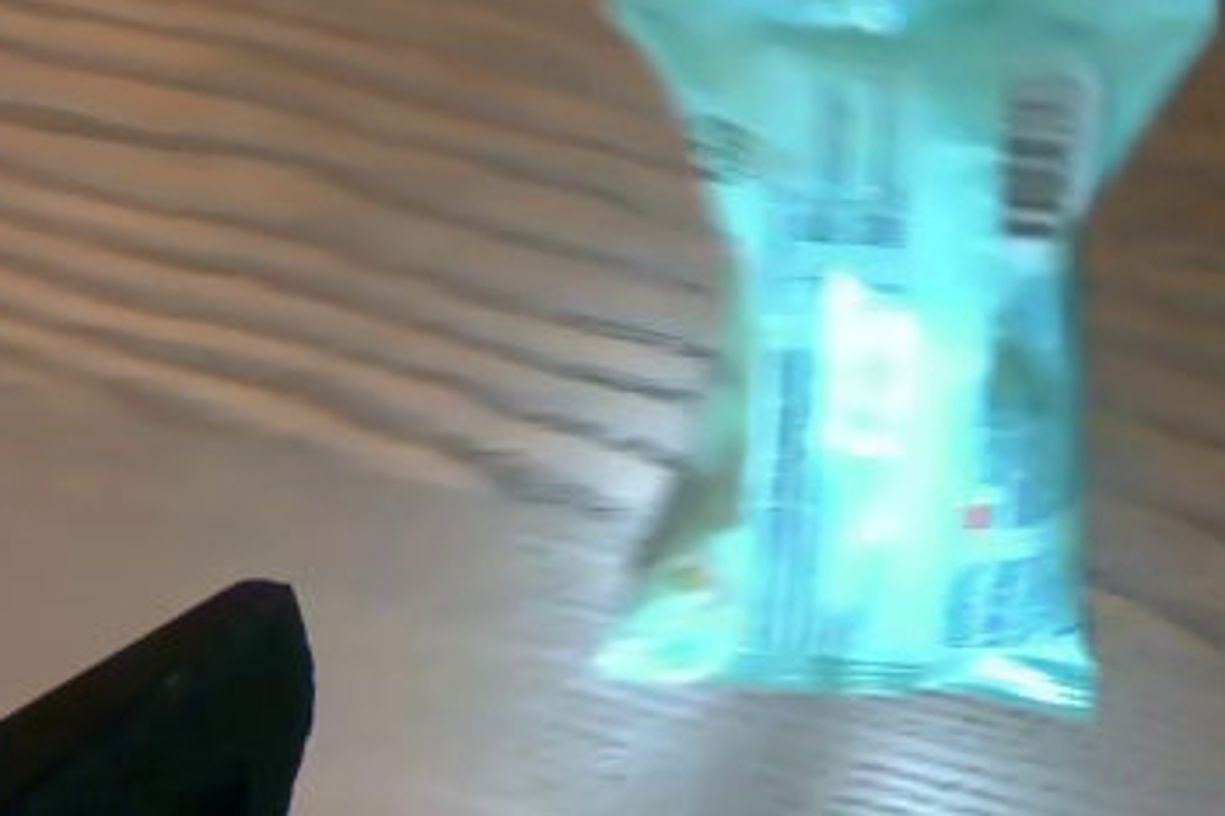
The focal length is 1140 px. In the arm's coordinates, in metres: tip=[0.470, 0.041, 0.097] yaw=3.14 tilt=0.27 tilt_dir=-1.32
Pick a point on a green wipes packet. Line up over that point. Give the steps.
Green wipes packet: at (922, 103)
Where the gripper would land: (776, 384)
Offset right in the picture ≈ 0.020 m
Offset up in the picture ≈ 0.040 m
Picture right, in the arm's axes = (cos(yaw), sin(yaw)) = (cos(3.14), sin(3.14)) = (-1.000, 0.002)
Picture up, in the arm's axes = (-sin(yaw), cos(yaw)) = (-0.002, -1.000)
Move = offset right × picture right + offset up × picture up = 0.020 × (-1.000, 0.002) + 0.040 × (-0.002, -1.000) = (-0.020, -0.040) m
New position = tip + move = (0.470, 0.041) + (-0.020, -0.040) = (0.450, 0.001) m
Distance to move = √((-0.020)² + (-0.040)²) = 0.045 m
Lined up already (within 0.02 m)? 0.045 ≥ 0.02, so no
